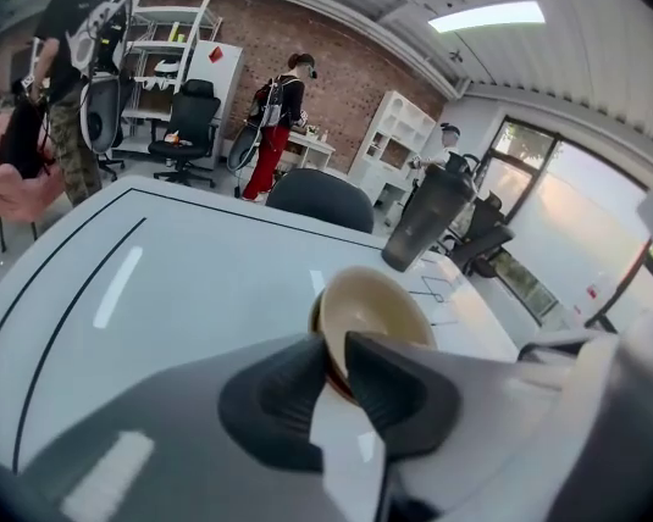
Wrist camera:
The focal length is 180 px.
Prompt: Which is further into the scene, the point at [475, 150] or the office chair at [320, 198]?
Response: The point at [475, 150]

Prompt: Which is further into the scene, the point at [427, 187] or the point at [357, 131]?
Response: The point at [357, 131]

Prompt: Which is further into the scene, the point at [266, 135] or the point at [422, 154]?
Response: The point at [422, 154]

Prompt: Which is further into the scene, the point at [378, 198] or the point at [442, 188]?
Response: The point at [378, 198]

Prompt: Give the 3D distance separating the office chair at [320, 198] and the point at [357, 131].
Response: Approx. 9 feet

